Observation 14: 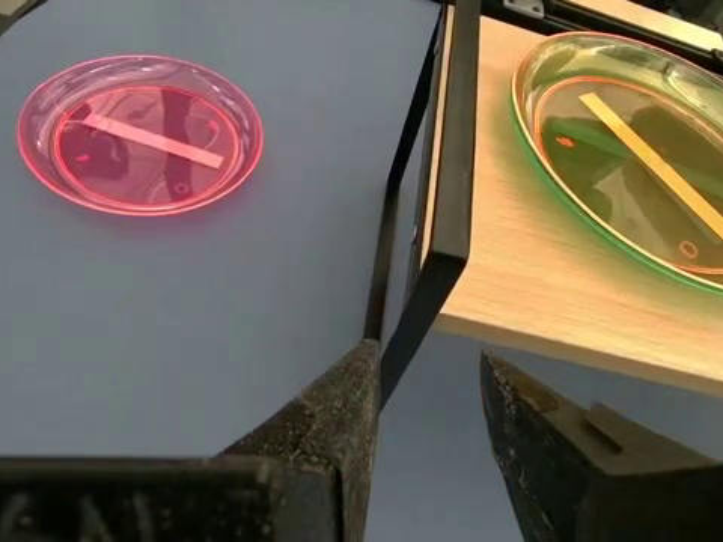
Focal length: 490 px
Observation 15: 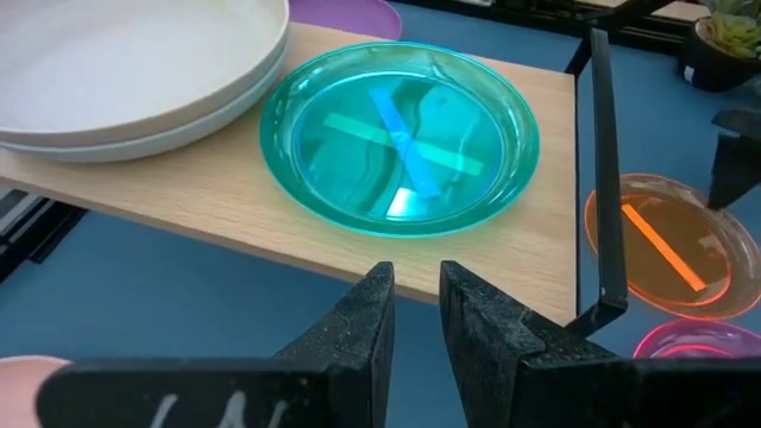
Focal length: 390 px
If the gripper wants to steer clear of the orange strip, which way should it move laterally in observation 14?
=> left
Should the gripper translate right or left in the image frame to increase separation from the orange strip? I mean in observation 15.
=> left
